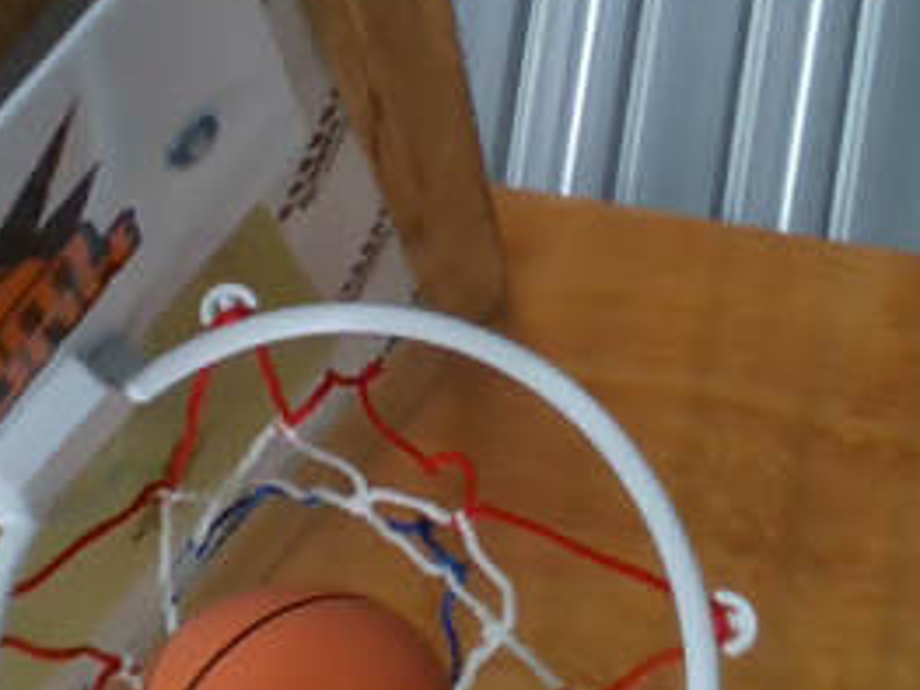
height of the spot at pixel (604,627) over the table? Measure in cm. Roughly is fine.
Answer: approximately 0 cm
